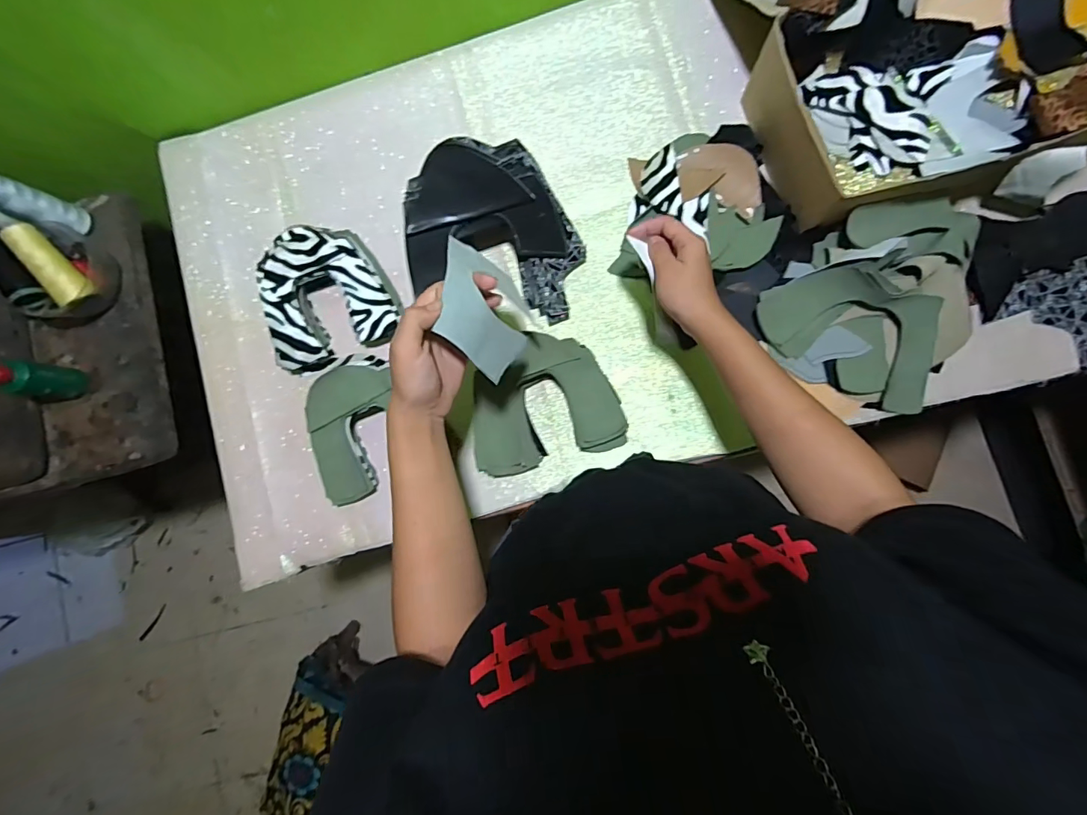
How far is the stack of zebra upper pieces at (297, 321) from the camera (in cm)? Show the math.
Edge pixels: (302, 224), (302, 374)
Actual size: about 18.6 cm
Size in pixels = 374 - 224 = 150 px
Focal length: about 480 px
Depth = focal length * actual size / size in pixels = 480 * 18.6 / 150 = 59.5 cm
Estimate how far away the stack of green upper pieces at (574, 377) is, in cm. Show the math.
Edge pixels: (470, 425), (628, 425)
Actual size: about 18.5 cm
Size in pixels = 628 - 470 = 158 px
Depth = focal length * actual size / size in pixels = 480 * 18.5 / 158 = 56.2 cm
